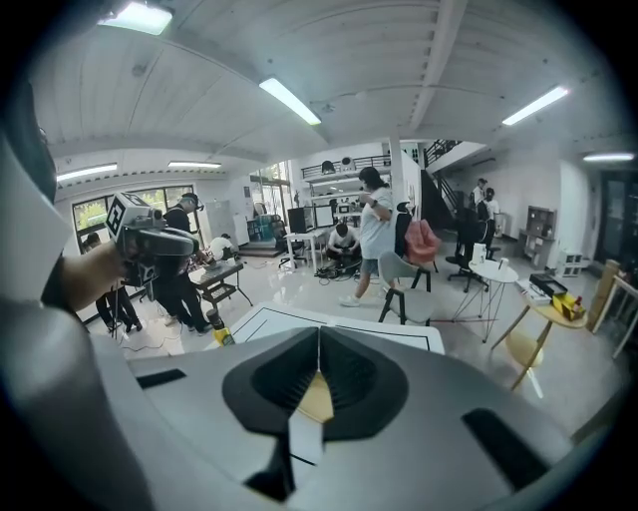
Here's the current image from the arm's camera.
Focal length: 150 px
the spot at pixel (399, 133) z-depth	245 centimeters.
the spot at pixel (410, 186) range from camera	453 centimeters.
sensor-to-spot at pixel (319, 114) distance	205 centimeters.
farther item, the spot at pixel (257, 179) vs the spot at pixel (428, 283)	The spot at pixel (257, 179).
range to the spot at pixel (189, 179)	352 centimeters.
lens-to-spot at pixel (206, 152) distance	227 centimeters.
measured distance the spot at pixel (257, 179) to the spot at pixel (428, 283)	646 centimeters.
